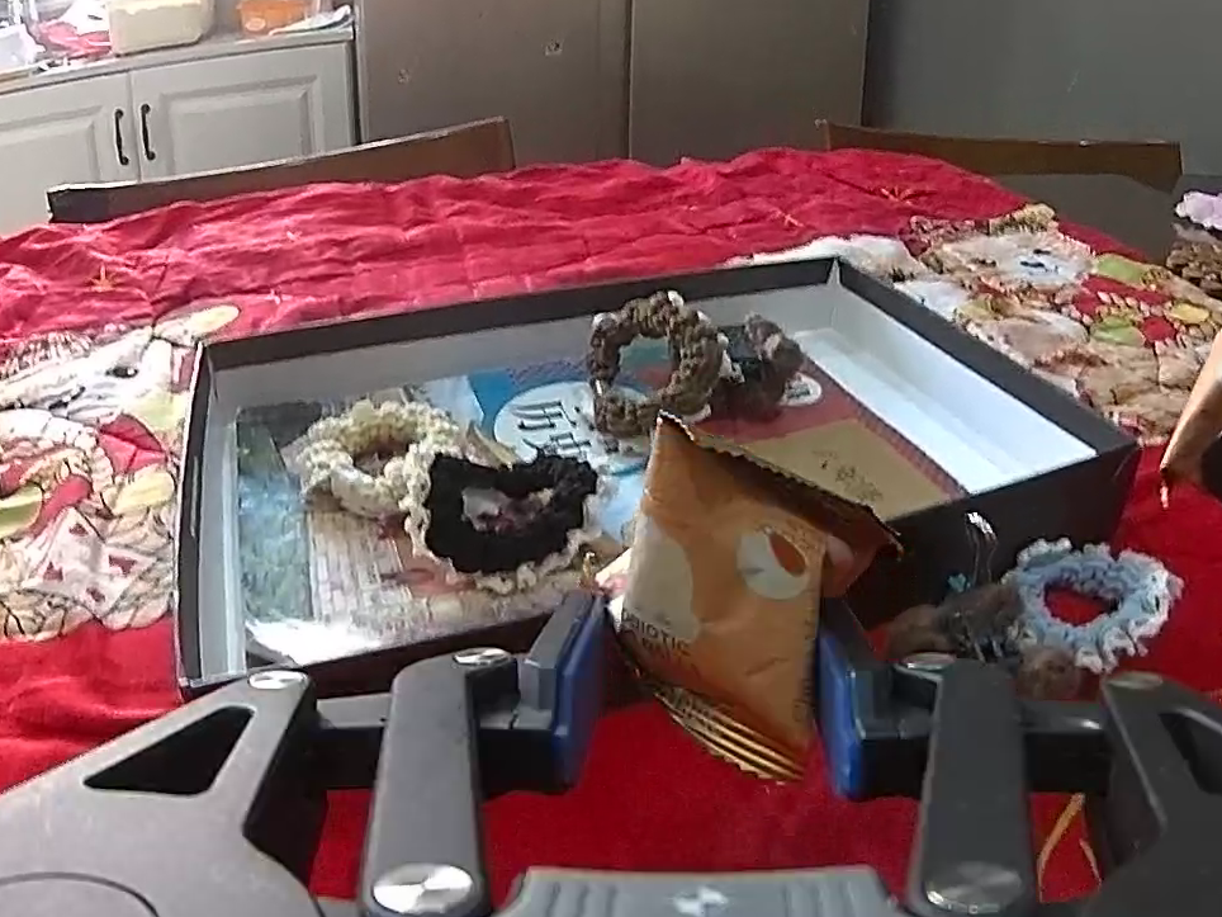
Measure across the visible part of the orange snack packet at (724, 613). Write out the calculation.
Real span ≈ 4.2 cm
Edges: (685, 726), (774, 474)
Apparent span = √((774 − 685)² + (726 − 474)²) = 267 px
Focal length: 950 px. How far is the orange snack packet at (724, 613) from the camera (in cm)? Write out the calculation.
Depth = focal length × real span ÷ apparent span = 950 × 4.2 ÷ 267 = 14.9 cm
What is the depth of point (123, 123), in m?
1.544
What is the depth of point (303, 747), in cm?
8.5
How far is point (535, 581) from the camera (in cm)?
29.4
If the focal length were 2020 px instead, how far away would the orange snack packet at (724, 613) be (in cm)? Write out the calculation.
Depth = focal length × real span ÷ apparent span = 2020 × 4.2 ÷ 267 = 31.8 cm
